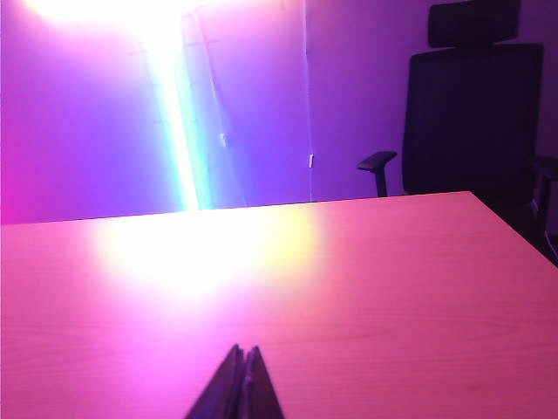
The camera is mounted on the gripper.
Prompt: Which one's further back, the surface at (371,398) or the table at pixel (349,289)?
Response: the table at pixel (349,289)

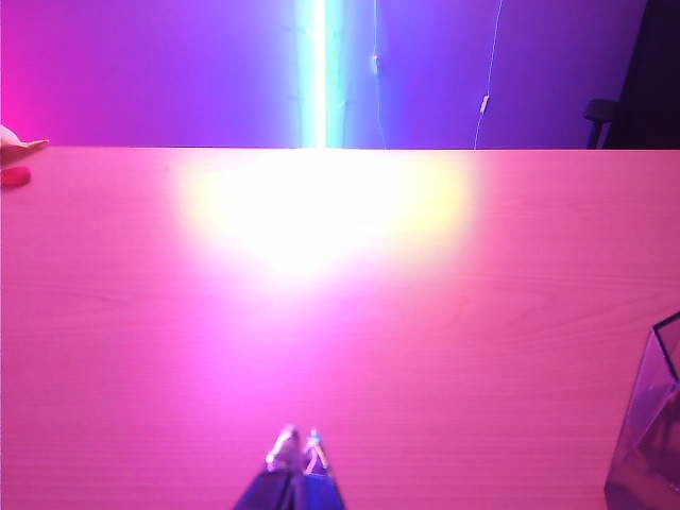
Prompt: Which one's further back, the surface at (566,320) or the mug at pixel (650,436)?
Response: the surface at (566,320)

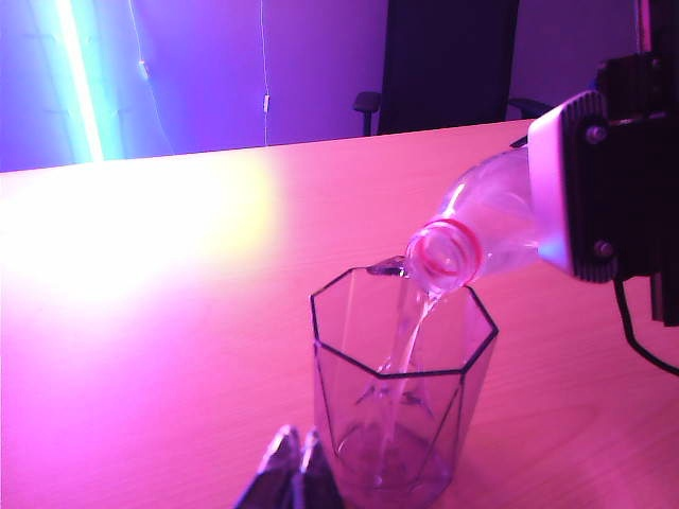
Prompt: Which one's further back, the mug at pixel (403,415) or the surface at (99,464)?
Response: the surface at (99,464)

